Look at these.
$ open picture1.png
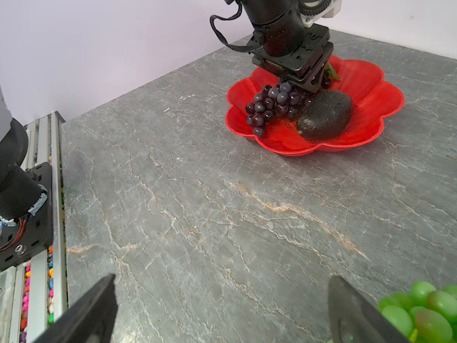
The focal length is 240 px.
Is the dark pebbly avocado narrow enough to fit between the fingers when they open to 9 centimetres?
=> yes
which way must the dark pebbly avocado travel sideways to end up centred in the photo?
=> left
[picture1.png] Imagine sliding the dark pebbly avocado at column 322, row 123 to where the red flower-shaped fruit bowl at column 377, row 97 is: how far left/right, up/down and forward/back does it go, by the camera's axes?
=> 9.3 centimetres to the right, then 3.8 centimetres up, then 2.7 centimetres forward
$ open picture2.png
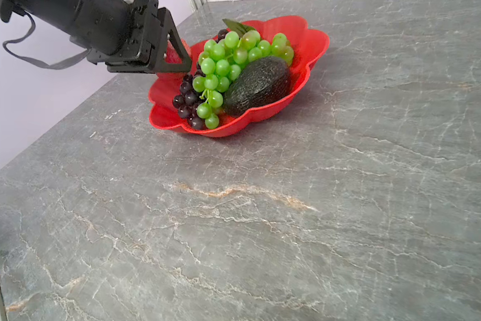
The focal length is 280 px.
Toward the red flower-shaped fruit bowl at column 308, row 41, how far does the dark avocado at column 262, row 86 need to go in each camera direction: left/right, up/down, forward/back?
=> 7.1 centimetres to the right, then 7.1 centimetres up, then 4.2 centimetres forward
